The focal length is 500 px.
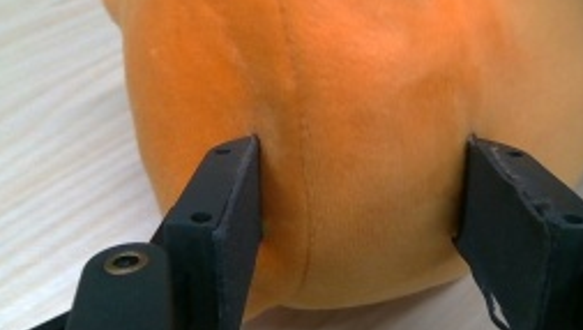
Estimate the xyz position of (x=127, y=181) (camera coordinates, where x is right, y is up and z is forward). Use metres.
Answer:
(-0.058, -0.006, 0.182)

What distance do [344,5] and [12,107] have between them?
16.3 cm

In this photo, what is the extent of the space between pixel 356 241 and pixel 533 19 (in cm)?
7.0

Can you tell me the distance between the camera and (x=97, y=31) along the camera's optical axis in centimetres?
23.7

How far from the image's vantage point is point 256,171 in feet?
0.319

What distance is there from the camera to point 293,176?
0.317 feet

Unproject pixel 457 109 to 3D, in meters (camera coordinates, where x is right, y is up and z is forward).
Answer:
(0.033, 0.011, 0.098)

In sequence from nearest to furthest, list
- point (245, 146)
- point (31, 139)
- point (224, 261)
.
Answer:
point (224, 261) → point (245, 146) → point (31, 139)

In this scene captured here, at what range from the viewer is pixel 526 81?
107 mm

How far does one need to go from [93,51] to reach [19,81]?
0.033m

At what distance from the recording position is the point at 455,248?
0.106 metres

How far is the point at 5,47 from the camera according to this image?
0.235 m

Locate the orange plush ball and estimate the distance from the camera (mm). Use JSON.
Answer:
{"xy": [374, 75], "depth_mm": 106}

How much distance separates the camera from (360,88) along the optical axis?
107mm

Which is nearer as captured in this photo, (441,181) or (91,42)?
(441,181)

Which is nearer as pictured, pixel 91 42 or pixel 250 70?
pixel 250 70

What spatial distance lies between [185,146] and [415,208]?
5.1 centimetres

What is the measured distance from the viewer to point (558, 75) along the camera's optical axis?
11.6 centimetres
